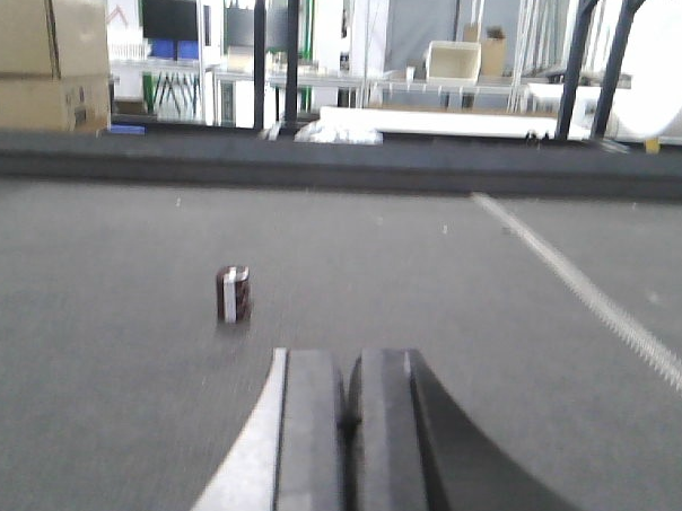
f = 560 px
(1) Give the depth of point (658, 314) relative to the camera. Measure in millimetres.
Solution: around 570 millimetres
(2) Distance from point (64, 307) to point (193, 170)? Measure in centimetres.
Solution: around 45 centimetres
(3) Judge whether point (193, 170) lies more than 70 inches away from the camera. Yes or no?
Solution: no
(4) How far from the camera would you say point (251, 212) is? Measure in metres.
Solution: around 0.82 metres
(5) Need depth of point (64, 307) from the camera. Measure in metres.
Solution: around 0.52 metres
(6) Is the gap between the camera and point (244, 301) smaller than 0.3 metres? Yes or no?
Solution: no
